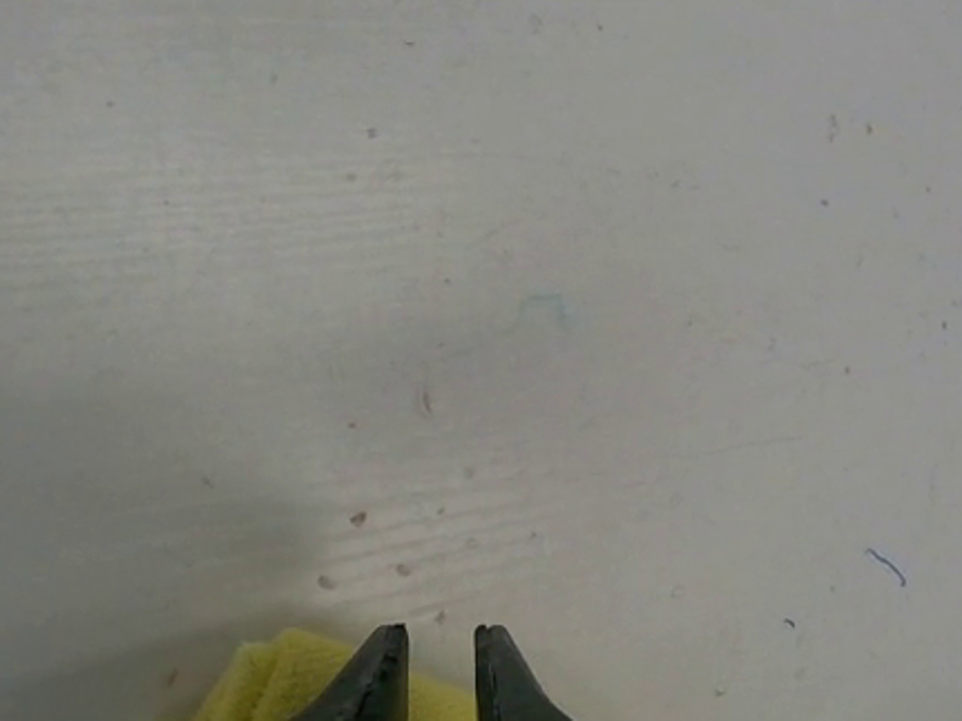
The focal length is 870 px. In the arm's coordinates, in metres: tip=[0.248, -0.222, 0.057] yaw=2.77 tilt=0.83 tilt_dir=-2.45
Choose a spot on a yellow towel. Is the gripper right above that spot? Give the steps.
Yellow towel: pixel (277, 675)
Going straight down, the gripper lands at: (349, 575)
Offset right in the image: about -0.019 m
Offset up in the image: about -0.017 m
Image right, in the arm's axes = (cos(yaw), sin(yaw)) = (cos(2.77), sin(2.77)) = (-0.932, 0.363)
Image up, in the arm's axes = (-sin(yaw), cos(yaw)) = (-0.363, -0.932)
Move = offset right * image right + offset up * image up = -0.019 * (-0.932, 0.363) + (-0.017) * (-0.363, -0.932) = (0.024, 0.009) m
Goal = tip + move = (0.248, -0.222) + (0.024, 0.009) = (0.272, -0.213) m
Distance to move = sqrt(0.024^2 + 0.009^2) = 0.026 m
Lined up (within 0.02 m)? 0.026 >= 0.02, so no
